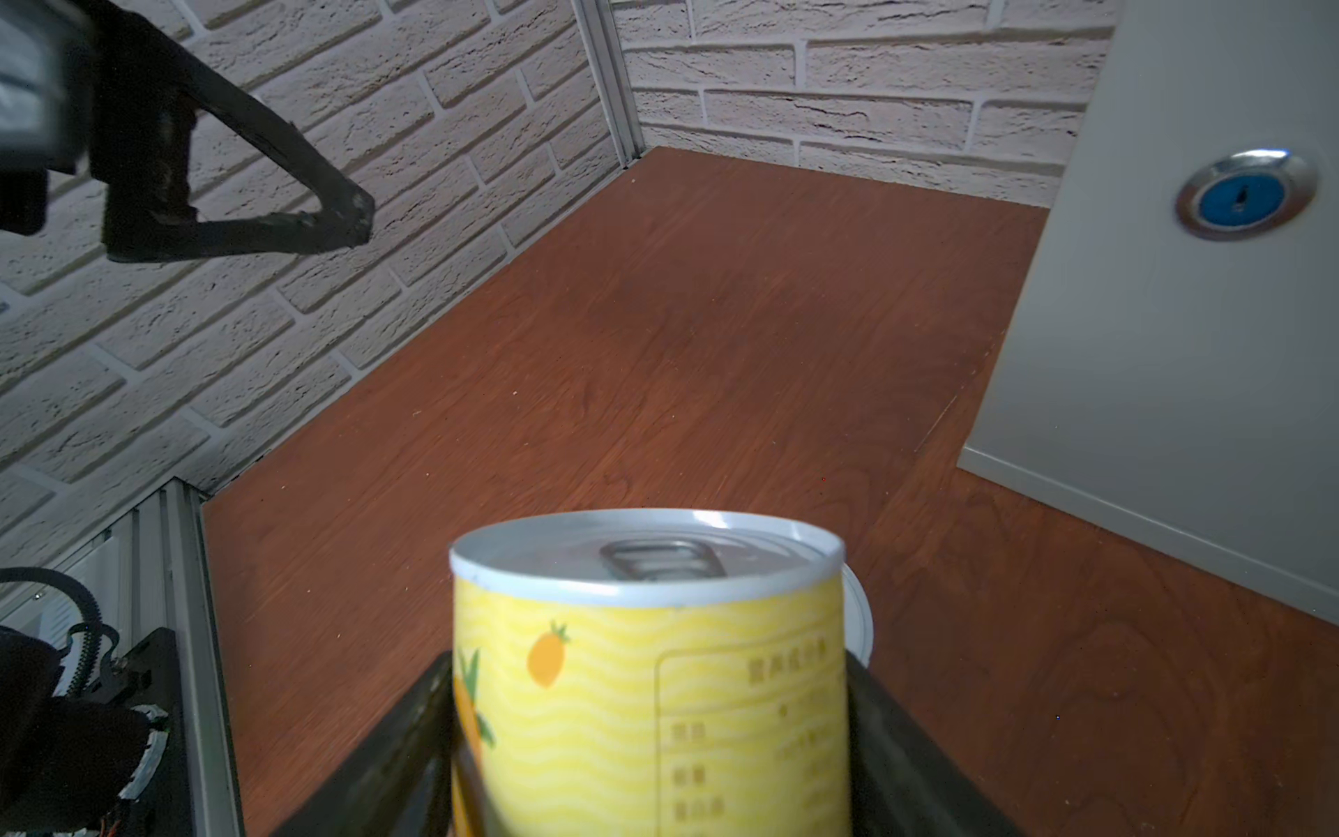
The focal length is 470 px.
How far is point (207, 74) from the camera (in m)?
0.14
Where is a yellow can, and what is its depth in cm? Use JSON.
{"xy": [653, 658], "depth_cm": 5.8}
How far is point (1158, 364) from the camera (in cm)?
18.2
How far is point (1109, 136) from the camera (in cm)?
14.9
